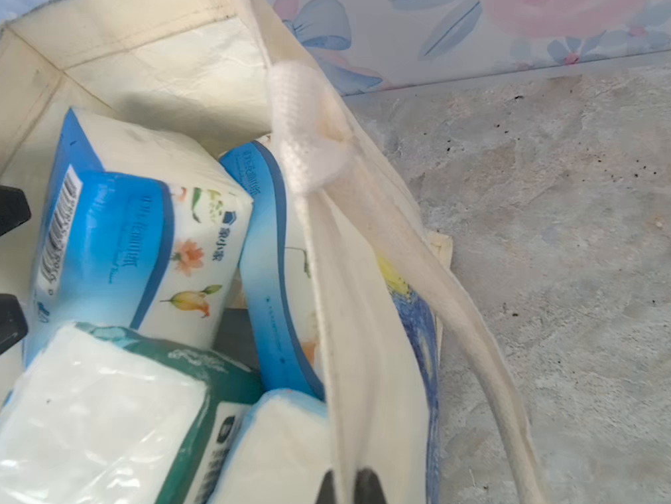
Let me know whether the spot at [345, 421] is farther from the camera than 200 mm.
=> No
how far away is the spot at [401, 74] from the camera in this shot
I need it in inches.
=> Roughly 19.5 in.
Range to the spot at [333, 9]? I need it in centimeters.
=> Close to 44.0 cm.
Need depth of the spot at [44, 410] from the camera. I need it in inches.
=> The camera is 5.3 in from the spot at [44, 410].
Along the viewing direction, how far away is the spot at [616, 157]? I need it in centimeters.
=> 38.4 cm from the camera.
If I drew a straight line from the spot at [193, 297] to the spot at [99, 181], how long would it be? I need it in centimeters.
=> Around 5.7 cm, point to point.
